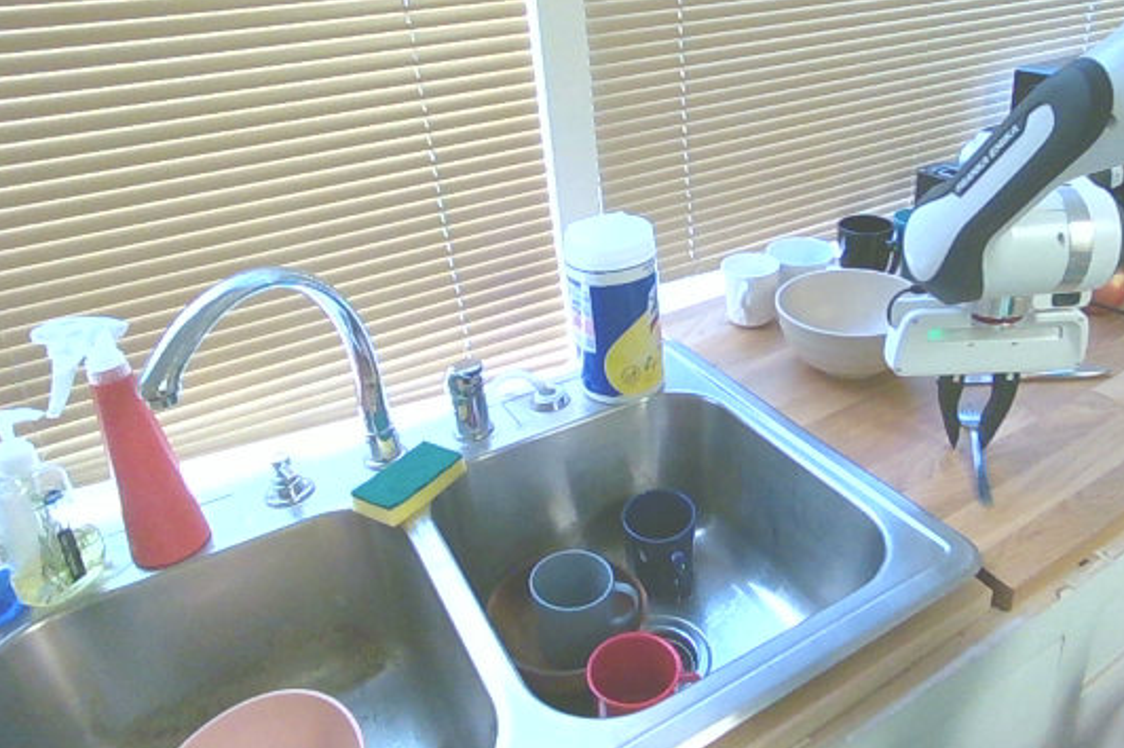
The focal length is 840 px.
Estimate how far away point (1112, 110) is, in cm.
52.0
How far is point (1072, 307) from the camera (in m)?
0.806
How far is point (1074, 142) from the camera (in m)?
0.538
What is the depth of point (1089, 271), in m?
0.679
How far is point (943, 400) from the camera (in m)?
0.873
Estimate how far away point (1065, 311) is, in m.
0.814
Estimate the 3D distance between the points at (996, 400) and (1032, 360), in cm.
6.1
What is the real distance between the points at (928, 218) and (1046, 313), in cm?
22.2
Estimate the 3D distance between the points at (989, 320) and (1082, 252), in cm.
15.7
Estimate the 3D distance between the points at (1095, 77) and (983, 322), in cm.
33.8
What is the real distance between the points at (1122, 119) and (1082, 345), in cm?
38.3
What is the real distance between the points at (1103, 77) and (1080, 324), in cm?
37.1
